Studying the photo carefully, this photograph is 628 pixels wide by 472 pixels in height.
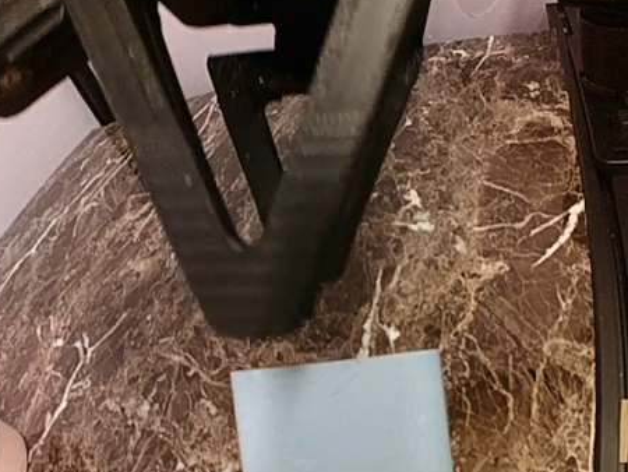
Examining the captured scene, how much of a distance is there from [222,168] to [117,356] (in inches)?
8.00

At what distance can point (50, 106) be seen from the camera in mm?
710

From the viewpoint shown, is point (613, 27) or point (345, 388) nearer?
point (345, 388)

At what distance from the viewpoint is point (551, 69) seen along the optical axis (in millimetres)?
362

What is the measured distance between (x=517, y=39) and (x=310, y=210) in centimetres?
44.8

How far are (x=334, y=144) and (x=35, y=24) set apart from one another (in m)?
0.099

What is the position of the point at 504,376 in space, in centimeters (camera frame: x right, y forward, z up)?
(8.6, 19.8, -6.3)

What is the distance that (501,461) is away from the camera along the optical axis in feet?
0.562

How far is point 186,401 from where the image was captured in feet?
0.850

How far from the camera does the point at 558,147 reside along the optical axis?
0.290 meters

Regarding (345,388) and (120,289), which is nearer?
(345,388)

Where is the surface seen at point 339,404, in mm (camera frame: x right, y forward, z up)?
(4, 84, -31)

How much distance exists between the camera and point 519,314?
0.217 m

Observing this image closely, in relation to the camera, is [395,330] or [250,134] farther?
[395,330]

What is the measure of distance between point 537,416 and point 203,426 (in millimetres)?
171

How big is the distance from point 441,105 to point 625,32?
0.164m

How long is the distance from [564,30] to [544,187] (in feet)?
0.806

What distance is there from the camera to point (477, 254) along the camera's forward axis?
0.833ft

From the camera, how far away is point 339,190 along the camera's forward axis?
0.067 m

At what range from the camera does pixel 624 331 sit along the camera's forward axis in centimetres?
18.6

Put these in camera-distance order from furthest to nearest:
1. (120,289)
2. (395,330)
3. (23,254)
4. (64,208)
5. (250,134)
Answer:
(64,208), (23,254), (120,289), (395,330), (250,134)

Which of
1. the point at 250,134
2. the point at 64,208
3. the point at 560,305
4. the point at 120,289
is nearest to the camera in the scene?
the point at 250,134

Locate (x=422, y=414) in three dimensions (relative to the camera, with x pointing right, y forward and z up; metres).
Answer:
(0.019, 0.081, -0.032)
